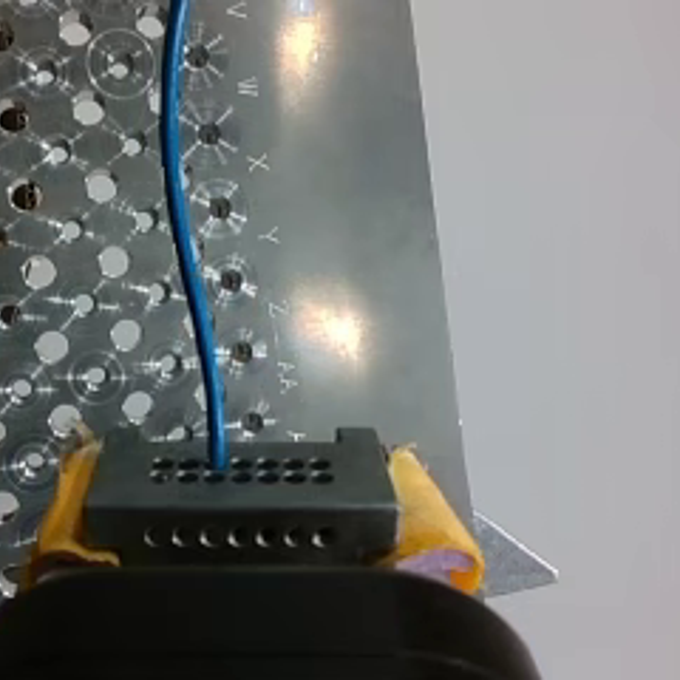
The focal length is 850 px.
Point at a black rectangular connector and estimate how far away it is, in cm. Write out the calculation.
Location: (301, 508)
Edges: (85, 499), (391, 495)
Size in the image = √((391 - 85)² + (499 - 495)²) = 306 px
Physical size ≈ 3.8 cm
Depth = focal length · physical size / size in the image = 850 · 3.8 / 306 = 10.6 cm
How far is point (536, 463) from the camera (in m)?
0.270
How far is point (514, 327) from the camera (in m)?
0.264
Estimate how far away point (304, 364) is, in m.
0.239
